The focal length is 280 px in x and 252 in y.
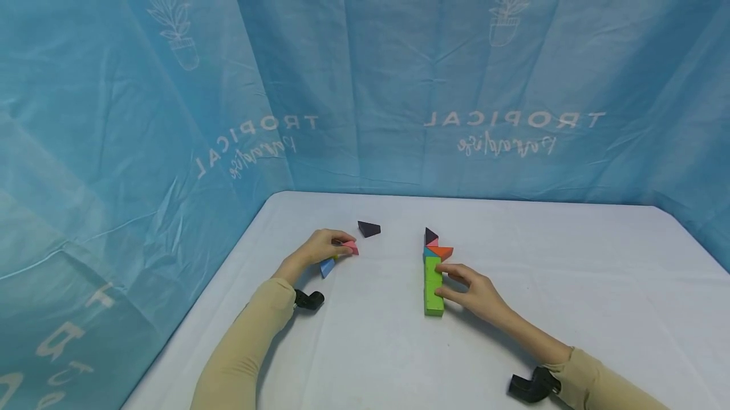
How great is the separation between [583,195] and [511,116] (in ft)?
1.07

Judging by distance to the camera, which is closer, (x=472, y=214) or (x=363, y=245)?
(x=363, y=245)

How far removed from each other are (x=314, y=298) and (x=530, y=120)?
617 millimetres

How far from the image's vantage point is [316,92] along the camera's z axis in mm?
612

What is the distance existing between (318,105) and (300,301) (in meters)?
0.47

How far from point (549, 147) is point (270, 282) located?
66.9 cm

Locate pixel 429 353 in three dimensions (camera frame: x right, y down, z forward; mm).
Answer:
(90, 260, 432)

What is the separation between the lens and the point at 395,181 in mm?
770

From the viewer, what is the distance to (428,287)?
0.51 meters

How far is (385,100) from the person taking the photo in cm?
62.3

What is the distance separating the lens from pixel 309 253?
1.703 ft

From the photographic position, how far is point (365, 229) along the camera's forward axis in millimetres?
647

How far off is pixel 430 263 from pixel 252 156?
20.03 inches

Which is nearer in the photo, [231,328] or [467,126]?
[231,328]

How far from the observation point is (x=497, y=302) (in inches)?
17.18

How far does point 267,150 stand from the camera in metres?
0.70

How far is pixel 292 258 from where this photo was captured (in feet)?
1.69

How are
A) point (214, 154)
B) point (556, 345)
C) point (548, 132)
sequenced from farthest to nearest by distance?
point (548, 132)
point (214, 154)
point (556, 345)

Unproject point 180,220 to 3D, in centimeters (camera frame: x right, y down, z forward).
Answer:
(-32.0, 3.1, 46.3)

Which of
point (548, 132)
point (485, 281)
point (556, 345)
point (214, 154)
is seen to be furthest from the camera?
point (548, 132)

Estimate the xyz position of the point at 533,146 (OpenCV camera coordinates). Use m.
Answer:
(0.377, -0.150, 0.645)

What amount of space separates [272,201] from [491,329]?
2.029 ft

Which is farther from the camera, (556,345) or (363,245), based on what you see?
(363,245)
